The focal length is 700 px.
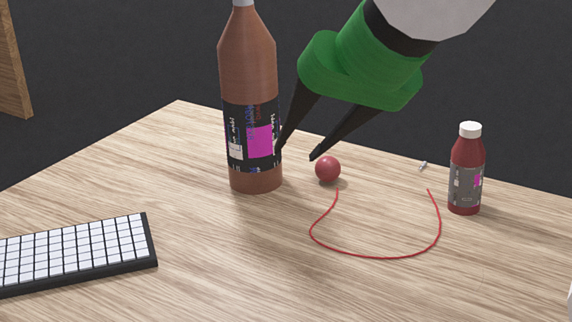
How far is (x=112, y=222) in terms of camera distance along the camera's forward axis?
40.51 inches

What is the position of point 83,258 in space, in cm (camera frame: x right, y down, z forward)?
(-27.4, 13.2, 95.3)

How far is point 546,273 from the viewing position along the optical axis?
2.978ft

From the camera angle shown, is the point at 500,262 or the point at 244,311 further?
the point at 500,262

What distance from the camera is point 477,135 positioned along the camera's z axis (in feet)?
3.23

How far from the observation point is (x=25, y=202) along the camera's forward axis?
3.686 ft

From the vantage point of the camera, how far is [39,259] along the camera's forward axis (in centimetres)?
95.6

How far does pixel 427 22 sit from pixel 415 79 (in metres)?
0.13

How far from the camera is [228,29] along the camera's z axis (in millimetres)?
1016

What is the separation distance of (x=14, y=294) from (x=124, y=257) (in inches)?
5.75

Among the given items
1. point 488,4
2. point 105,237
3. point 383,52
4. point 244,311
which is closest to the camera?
point 488,4

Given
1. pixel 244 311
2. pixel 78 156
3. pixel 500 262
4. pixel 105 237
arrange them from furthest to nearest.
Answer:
1. pixel 78 156
2. pixel 105 237
3. pixel 500 262
4. pixel 244 311

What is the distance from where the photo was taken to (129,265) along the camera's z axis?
941 mm

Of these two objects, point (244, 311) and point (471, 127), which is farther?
point (471, 127)

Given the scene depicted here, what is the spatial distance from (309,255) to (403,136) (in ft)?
6.18

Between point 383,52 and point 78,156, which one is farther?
point 78,156

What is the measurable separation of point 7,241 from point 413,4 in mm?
726

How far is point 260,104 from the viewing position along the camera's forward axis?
1.04 meters

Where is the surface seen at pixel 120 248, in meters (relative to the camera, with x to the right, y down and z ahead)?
(-0.229, 0.122, 0.974)

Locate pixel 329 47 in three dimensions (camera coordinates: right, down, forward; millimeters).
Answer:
(37, -98, 606)

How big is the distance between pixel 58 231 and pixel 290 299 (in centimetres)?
36.5

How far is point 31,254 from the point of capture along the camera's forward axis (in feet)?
3.17

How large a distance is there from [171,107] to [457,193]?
0.66m
